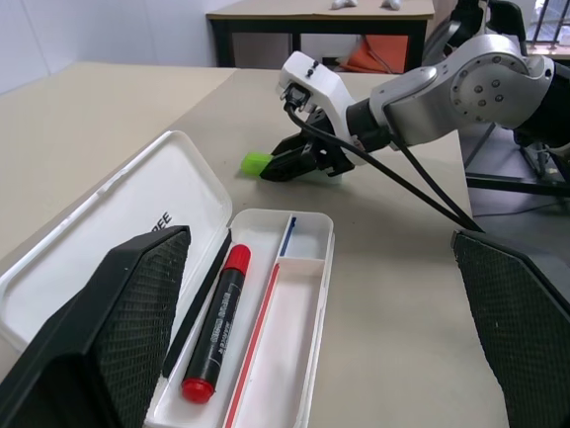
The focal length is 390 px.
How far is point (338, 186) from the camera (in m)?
0.388
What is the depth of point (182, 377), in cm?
22.3
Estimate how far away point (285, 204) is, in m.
0.369
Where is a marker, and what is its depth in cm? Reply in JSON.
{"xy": [204, 366], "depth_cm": 21.2}
